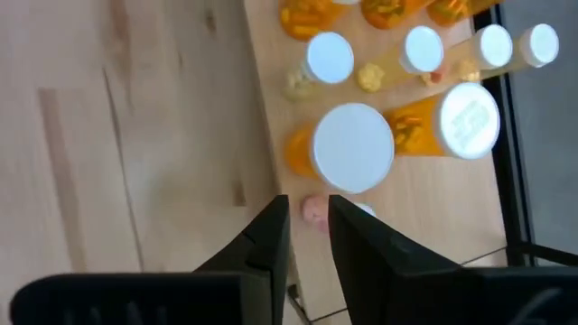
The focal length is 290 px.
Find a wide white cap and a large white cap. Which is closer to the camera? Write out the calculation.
Wide white cap: at (352, 143), depth ≈ 14.5 cm
Large white cap: at (538, 40), depth ≈ 19.2 cm
Depths: 14.5 < 19.2
Closer: wide white cap
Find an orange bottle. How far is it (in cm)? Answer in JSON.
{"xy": [310, 16], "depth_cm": 19.2}
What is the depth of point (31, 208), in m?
0.20
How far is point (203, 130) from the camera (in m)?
0.23
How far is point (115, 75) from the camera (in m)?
0.22
